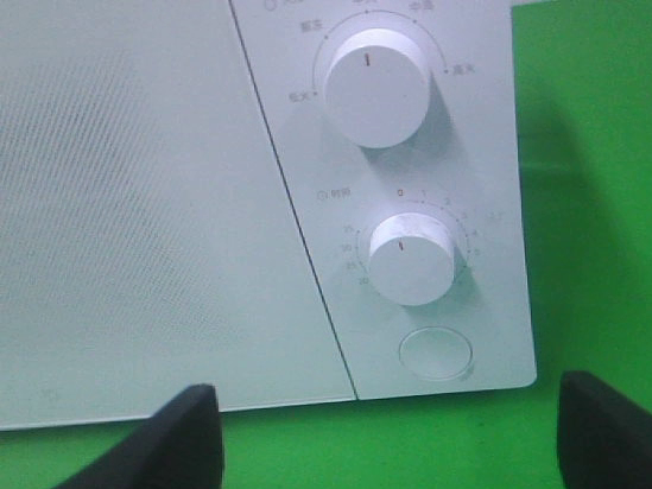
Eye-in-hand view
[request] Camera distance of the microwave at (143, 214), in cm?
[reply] 24.9 cm
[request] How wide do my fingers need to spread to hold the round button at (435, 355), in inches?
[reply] 1.4 in
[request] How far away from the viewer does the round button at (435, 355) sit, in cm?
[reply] 28.9 cm
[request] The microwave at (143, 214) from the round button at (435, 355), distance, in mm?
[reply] 147 mm
